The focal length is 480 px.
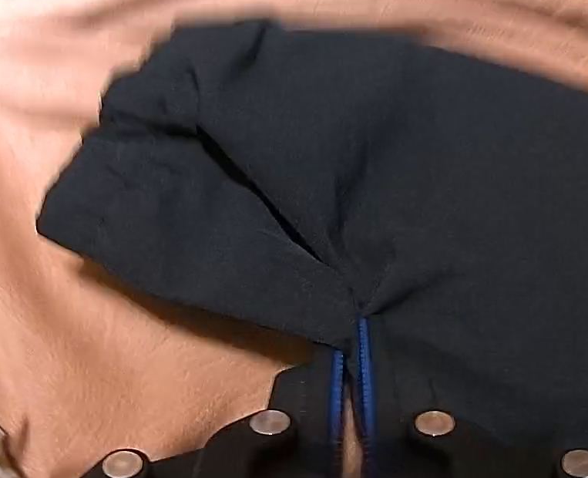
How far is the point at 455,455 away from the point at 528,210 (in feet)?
0.28

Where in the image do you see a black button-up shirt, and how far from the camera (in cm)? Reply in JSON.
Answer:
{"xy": [497, 196], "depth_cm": 13.3}

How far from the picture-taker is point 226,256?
13.4 cm

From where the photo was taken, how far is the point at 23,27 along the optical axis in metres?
0.20

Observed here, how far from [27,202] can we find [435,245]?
0.15 m

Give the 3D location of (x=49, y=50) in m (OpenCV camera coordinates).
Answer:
(-0.117, -0.085, 0.189)

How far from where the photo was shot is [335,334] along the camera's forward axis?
11.9cm

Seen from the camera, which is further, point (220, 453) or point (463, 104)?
point (463, 104)

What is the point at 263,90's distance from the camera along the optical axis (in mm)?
148

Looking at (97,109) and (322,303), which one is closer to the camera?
(322,303)

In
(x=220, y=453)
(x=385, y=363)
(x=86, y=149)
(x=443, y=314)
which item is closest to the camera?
(x=220, y=453)

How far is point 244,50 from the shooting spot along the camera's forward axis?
0.15 meters

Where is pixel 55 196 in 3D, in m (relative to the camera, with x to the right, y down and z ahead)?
(-0.082, -0.013, 0.148)

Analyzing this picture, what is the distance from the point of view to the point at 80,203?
0.476 ft

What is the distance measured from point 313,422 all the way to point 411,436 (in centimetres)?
1.9

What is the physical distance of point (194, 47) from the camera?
0.523 feet

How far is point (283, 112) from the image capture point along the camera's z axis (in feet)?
0.47

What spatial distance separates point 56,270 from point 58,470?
7.0cm
